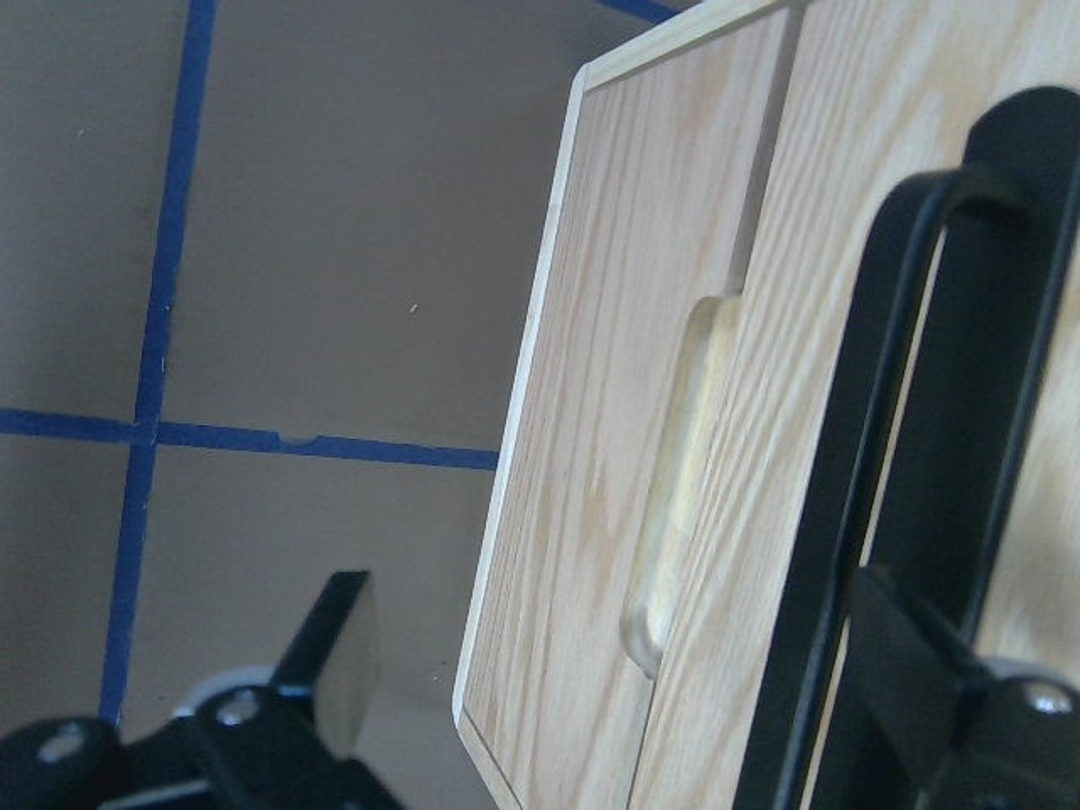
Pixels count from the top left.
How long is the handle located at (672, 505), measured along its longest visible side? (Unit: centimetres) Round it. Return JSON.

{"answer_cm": 12}

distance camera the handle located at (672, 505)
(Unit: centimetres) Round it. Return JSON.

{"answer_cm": 26}

